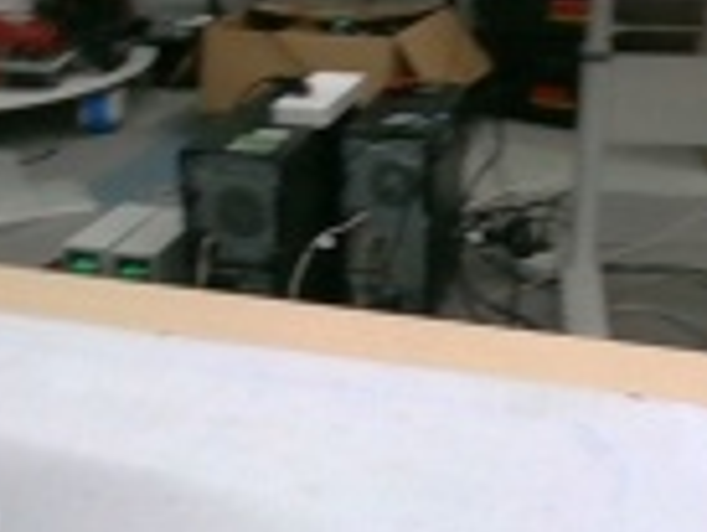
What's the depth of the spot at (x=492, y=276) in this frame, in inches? 80.7 inches
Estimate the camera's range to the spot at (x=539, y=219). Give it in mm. 2189 millimetres
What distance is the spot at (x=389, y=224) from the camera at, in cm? 186.8 centimetres
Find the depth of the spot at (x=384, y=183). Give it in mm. 1845 millimetres
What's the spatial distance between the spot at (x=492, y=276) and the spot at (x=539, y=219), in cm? 20.5 centimetres
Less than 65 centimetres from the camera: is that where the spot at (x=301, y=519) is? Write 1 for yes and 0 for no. 1
